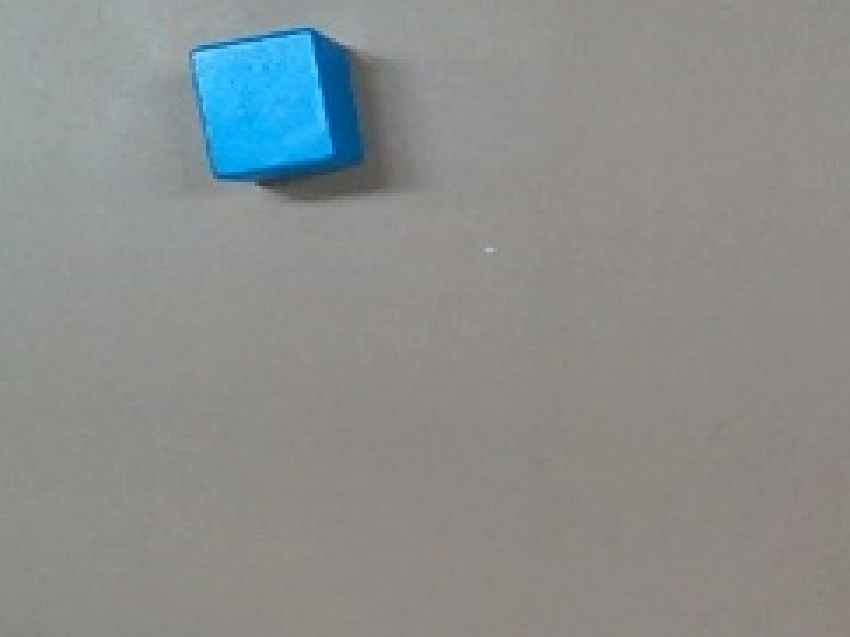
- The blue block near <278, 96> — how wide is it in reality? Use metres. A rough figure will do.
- Best guess: 0.06 m.
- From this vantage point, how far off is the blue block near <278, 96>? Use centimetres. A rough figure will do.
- Close to 51 cm.
